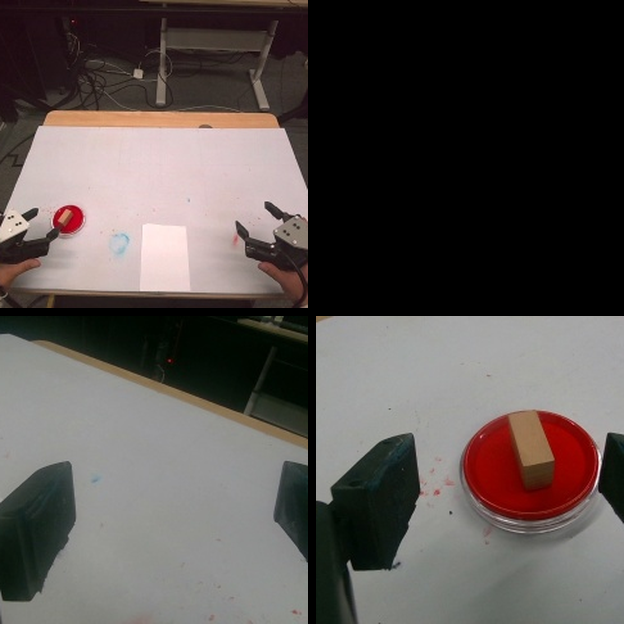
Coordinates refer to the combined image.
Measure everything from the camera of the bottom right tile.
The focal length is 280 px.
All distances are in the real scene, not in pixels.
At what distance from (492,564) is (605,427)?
11.4 centimetres

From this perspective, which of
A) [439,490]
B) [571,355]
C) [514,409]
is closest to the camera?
[439,490]

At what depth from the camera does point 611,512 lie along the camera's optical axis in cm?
14.1

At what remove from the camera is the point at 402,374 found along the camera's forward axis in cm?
25.3

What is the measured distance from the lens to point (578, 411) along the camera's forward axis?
188 mm

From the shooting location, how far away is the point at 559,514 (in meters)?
0.13

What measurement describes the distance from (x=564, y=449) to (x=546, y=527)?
1.81 inches

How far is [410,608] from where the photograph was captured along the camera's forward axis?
0.442 ft

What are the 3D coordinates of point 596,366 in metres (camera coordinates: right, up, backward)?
(0.101, 0.082, -0.212)

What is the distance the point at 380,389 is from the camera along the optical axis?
245mm

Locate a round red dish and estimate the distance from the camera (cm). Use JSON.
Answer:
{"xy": [493, 477], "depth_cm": 15.3}

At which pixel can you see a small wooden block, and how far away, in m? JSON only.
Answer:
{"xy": [530, 447], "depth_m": 0.131}

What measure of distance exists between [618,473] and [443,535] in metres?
0.10

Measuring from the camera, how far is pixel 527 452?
0.426 ft

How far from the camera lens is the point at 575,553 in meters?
0.13

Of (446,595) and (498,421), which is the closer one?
(446,595)

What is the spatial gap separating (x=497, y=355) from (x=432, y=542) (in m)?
0.17

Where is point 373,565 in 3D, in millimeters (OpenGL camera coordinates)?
(-26, -26, -78)

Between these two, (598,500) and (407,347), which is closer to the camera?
(598,500)
